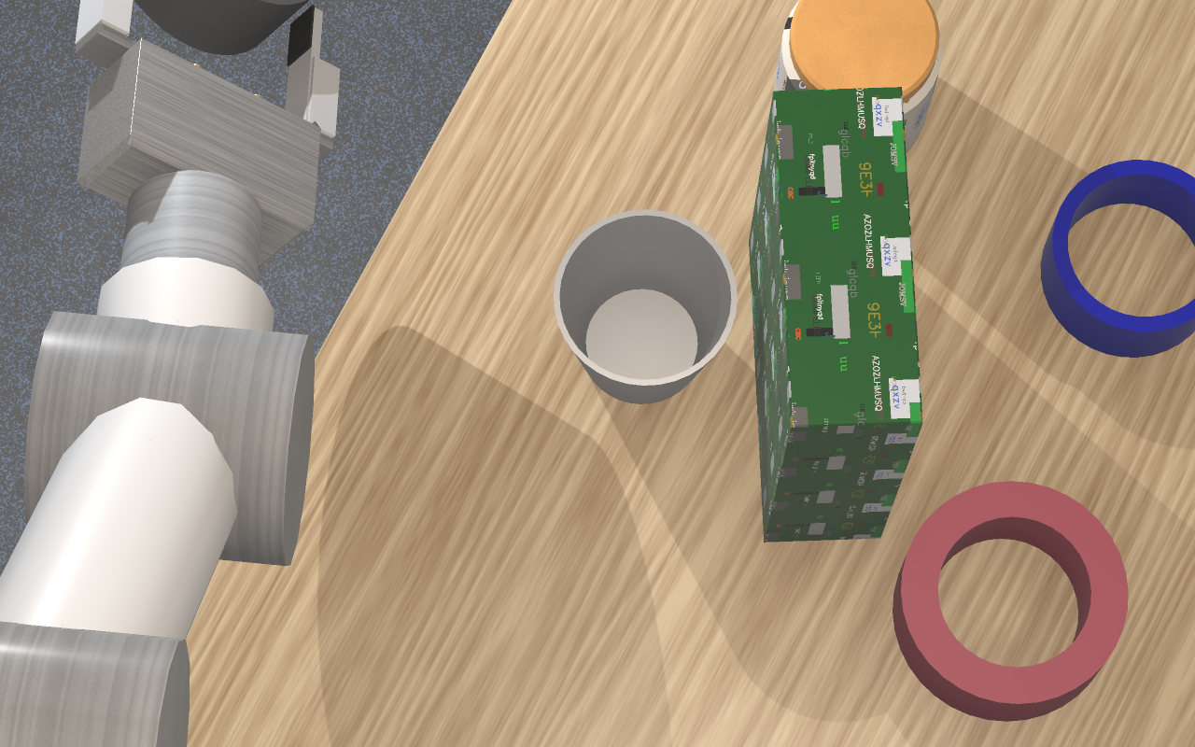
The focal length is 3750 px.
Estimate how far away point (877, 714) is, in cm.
189.1
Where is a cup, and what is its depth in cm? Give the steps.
Position in the image: (644, 303)
Endpoints: (579, 236), (706, 363)
Span in the image = √((706 - 579)² + (363 - 236)²) = 180 px
Real span ≈ 9.4 cm
Distance = focal length · real span / span in the image = 3750 · 9.4 / 180 = 195.8 cm
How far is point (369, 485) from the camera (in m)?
1.920
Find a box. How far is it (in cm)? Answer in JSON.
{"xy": [834, 314], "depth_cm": 170.7}
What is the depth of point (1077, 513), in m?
1.871
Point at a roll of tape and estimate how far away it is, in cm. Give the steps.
Position in the image: (1043, 530)
Endpoints: (942, 700), (1075, 501)
Span in the image = √((1075 - 942)² + (700 - 501)²) = 239 px
Real span ≈ 12.0 cm
Distance = focal length · real span / span in the image = 3750 · 12.0 / 239 = 188.3 cm
